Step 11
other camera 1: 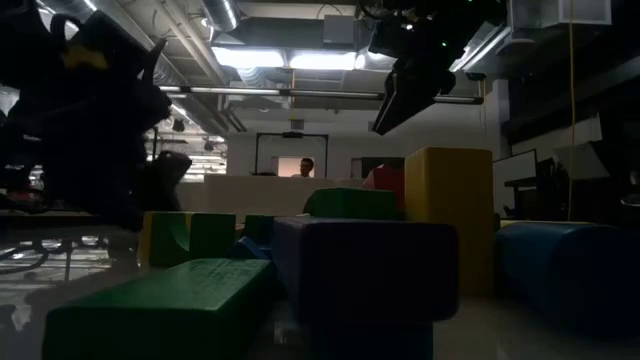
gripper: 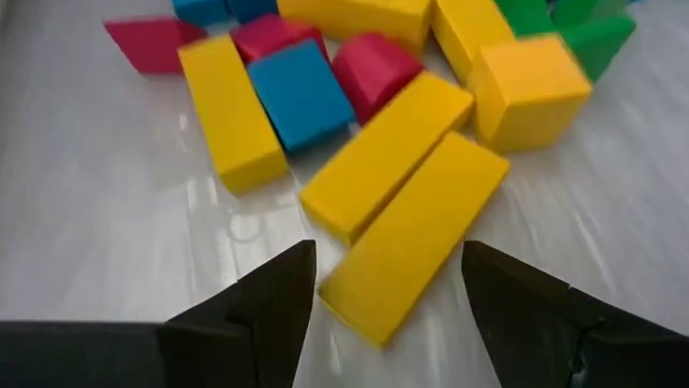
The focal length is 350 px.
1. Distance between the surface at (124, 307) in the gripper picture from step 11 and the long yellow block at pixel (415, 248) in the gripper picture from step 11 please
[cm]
10.4 centimetres
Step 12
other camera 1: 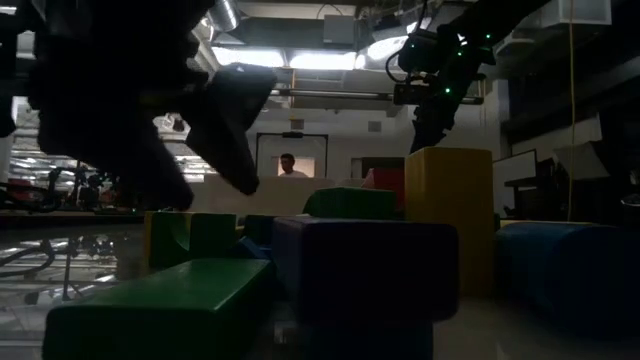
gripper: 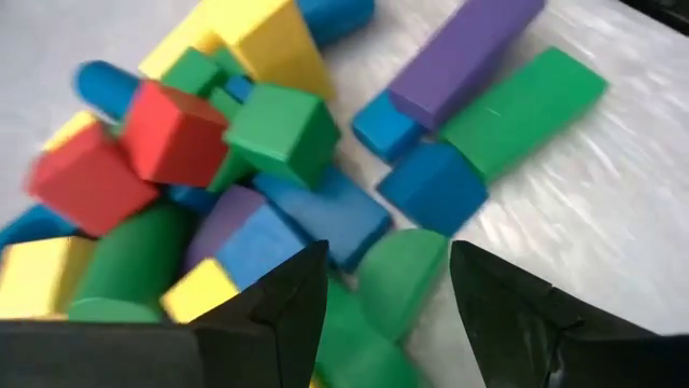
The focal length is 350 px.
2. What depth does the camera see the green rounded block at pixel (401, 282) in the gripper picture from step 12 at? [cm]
12.1 centimetres
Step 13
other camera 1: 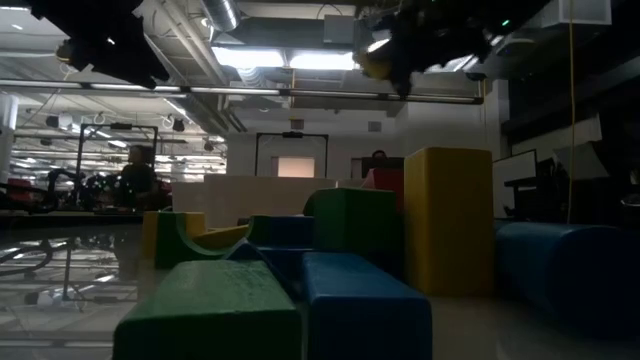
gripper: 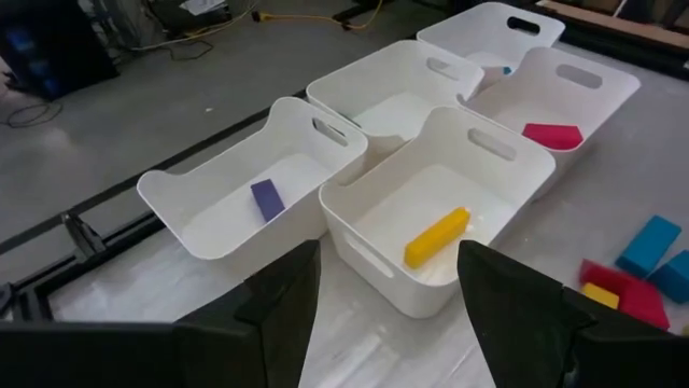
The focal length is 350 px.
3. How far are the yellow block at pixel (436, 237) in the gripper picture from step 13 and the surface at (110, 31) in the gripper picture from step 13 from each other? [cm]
307.3 centimetres
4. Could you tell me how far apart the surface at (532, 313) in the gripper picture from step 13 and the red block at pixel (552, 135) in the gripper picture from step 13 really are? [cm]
42.0 centimetres
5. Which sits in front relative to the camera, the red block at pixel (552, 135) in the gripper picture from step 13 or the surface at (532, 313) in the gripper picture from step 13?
The surface at (532, 313) in the gripper picture from step 13
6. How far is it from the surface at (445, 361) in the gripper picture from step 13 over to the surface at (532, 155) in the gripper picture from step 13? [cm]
20.9 centimetres
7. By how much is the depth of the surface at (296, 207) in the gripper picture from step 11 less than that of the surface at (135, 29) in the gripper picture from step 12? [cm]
11.8 centimetres
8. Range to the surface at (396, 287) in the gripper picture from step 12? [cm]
12.1 centimetres
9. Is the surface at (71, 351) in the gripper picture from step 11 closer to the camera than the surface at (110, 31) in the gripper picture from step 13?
Yes
